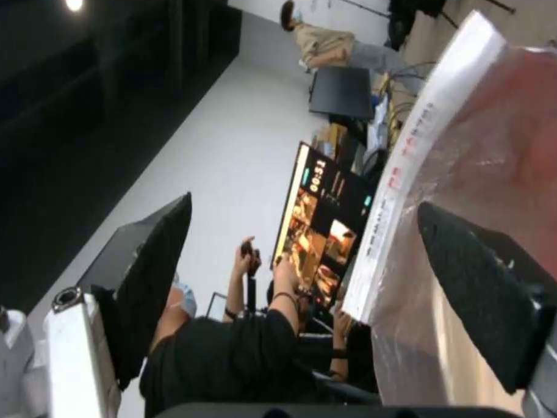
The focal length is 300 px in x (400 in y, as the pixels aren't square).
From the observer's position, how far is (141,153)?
14.130 feet

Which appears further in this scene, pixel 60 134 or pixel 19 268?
pixel 60 134

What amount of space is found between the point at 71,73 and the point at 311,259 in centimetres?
368.2

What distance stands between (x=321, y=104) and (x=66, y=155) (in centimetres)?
359.0

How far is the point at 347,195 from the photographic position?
4.463 feet

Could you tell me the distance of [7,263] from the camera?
2920 mm

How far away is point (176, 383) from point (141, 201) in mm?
3503

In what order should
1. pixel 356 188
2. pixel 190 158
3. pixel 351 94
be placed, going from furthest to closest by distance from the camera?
pixel 190 158
pixel 351 94
pixel 356 188

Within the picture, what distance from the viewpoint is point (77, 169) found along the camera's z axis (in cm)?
379.7

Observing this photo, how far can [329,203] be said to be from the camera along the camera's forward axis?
141.4 cm

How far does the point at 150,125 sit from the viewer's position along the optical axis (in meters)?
4.66

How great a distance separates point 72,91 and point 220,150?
200.9cm

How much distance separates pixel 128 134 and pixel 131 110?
454mm

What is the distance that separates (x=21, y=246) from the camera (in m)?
3.06

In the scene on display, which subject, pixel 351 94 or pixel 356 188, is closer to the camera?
pixel 356 188

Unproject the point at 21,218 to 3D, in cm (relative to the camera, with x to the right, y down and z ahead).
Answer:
(-280.2, 7.9, 321.3)

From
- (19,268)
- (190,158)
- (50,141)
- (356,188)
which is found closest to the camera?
(356,188)

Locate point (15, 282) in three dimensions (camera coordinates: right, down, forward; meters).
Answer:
(-2.546, 0.536, 2.855)

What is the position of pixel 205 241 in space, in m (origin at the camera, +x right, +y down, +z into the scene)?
(-0.917, 0.311, 3.763)

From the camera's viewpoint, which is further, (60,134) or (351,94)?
(60,134)

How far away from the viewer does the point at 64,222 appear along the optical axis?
335.9 centimetres

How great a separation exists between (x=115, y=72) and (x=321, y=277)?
414.6cm

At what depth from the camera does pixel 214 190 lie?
4.29 meters
